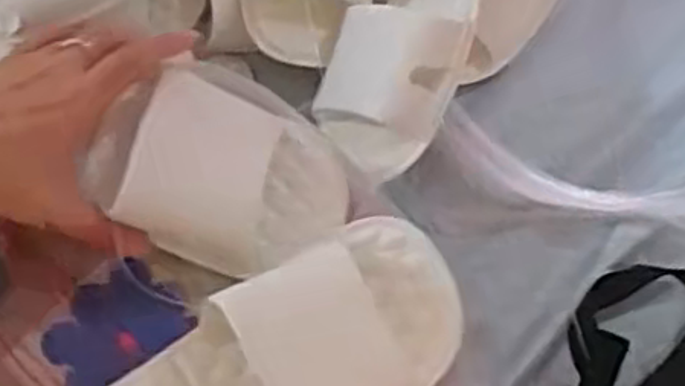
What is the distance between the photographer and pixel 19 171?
471 millimetres

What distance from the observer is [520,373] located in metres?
0.723

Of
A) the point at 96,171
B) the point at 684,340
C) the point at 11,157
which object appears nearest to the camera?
the point at 11,157

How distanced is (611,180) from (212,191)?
0.382 metres

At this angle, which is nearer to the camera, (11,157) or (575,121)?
(11,157)

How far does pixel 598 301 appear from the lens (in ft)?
2.397

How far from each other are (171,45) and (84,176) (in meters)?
0.085

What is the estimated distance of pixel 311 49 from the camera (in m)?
0.787

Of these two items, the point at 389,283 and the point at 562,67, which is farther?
the point at 562,67

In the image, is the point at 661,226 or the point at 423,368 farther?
the point at 661,226

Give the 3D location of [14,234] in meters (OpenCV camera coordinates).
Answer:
(-0.183, 0.023, 0.534)

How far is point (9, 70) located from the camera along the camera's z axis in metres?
0.487

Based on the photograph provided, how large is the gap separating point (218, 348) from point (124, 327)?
2.27 inches

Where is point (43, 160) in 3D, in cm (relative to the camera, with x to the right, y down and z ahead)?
(-14.8, -1.6, 47.4)

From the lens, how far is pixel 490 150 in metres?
0.767

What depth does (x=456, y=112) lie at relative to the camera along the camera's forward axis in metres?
0.766

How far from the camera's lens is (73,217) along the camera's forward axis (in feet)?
1.570

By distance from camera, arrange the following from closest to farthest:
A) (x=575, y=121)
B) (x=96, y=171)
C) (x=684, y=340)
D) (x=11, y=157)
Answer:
1. (x=11, y=157)
2. (x=96, y=171)
3. (x=684, y=340)
4. (x=575, y=121)

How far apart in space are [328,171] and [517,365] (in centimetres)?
27.0

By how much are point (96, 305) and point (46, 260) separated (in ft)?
0.134

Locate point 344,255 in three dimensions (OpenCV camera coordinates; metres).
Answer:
(0.001, 0.032, 0.490)

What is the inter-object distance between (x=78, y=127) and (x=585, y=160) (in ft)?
1.421

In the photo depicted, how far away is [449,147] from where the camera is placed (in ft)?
2.509
